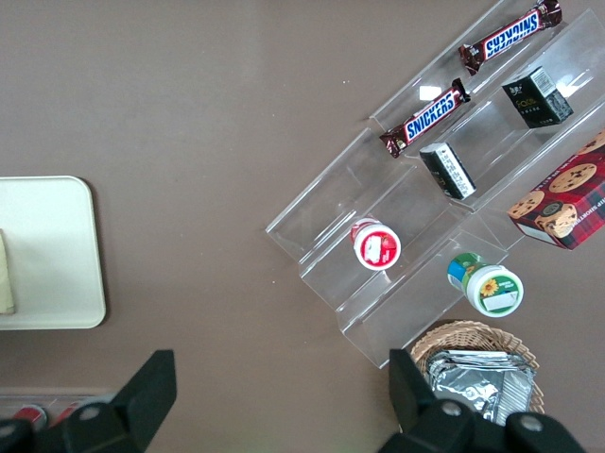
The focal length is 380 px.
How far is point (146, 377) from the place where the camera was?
11.8cm

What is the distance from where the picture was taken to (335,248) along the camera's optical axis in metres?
0.587

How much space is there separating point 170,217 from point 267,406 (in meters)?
0.371

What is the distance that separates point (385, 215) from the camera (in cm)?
60.2

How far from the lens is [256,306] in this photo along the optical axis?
635 mm

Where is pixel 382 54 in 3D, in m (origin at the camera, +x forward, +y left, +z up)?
(0.566, -0.111, 0.255)

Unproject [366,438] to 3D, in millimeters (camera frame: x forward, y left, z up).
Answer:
(679, -104, -387)

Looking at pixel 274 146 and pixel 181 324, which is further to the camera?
pixel 181 324

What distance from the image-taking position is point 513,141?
0.583m

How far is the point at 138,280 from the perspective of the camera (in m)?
0.631

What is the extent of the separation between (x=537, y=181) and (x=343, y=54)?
1.144ft

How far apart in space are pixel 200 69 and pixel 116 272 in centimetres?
35.8

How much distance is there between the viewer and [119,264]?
24.68 inches

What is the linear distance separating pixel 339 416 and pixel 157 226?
45.8cm

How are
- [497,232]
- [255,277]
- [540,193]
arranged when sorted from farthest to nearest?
[255,277] → [497,232] → [540,193]

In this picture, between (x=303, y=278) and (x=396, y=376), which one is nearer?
(x=396, y=376)

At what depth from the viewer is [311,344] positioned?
0.646 metres

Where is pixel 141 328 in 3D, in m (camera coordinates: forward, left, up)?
(0.646, 0.286, -0.181)

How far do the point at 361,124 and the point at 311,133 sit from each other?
0.079 metres

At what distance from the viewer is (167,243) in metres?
0.620

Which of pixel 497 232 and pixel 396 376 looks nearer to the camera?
pixel 396 376

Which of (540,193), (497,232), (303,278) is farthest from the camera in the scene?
(303,278)

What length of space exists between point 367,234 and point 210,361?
1.331ft
